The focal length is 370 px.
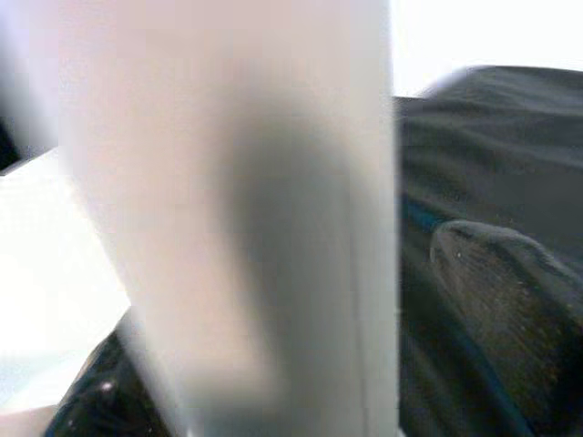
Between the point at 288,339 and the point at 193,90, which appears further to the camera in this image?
the point at 288,339

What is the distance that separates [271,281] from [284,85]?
0.081 feet

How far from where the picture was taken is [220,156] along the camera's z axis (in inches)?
1.45

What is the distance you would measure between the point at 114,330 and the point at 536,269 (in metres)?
0.080

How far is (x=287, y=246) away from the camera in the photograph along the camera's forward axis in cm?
4.4

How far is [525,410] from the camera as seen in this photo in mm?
63

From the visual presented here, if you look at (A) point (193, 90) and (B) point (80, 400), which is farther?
(B) point (80, 400)

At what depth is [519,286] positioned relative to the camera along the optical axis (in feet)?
0.235

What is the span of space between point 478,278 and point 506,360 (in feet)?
0.051

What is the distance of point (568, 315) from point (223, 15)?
0.069 meters

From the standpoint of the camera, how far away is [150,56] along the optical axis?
0.032 m

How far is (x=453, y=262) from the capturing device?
0.078 m

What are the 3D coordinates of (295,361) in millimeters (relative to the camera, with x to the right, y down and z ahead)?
(1, 24, 59)

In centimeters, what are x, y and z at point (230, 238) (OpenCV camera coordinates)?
(-0.7, 0.3, 4.2)

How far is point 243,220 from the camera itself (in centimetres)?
4.1

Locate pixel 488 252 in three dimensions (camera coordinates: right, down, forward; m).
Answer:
(0.037, 0.007, 0.069)

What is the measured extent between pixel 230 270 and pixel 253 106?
2.0 centimetres

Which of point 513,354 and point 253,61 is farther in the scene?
point 513,354

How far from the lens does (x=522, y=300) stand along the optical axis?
0.071m

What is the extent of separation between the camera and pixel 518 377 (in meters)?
0.068
